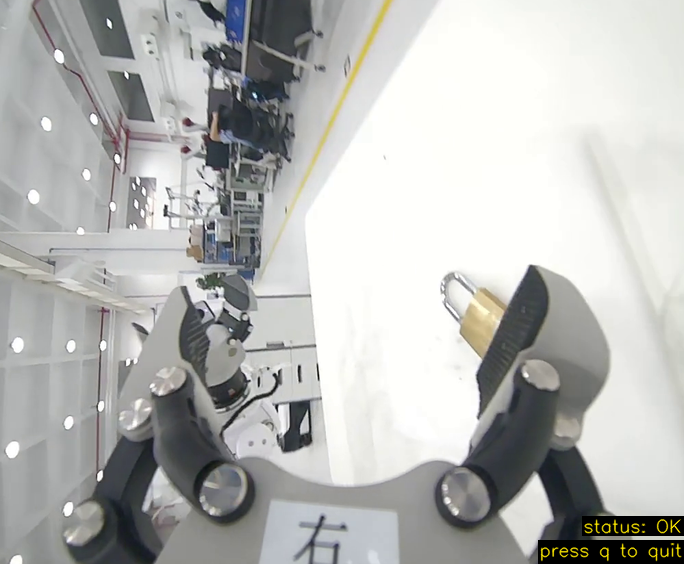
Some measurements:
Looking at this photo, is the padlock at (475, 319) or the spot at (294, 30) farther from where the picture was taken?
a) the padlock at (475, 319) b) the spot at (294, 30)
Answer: b
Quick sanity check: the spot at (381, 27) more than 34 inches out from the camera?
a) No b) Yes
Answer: b
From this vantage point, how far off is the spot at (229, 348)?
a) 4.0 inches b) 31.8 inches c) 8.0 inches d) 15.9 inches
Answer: d
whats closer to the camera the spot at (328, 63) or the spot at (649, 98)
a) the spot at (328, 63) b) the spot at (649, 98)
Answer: b
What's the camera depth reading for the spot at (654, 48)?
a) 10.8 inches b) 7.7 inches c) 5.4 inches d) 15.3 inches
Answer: c
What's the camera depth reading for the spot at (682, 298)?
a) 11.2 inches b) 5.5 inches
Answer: b
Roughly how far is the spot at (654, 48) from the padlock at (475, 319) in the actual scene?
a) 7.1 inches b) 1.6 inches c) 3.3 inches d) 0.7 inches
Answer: a
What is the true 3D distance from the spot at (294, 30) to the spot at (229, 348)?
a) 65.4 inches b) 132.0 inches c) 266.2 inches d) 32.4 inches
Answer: b
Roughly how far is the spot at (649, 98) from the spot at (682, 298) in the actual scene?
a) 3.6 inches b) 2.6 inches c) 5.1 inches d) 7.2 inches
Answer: a
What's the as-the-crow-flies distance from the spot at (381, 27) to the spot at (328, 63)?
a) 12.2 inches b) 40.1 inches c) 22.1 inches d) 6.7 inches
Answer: b
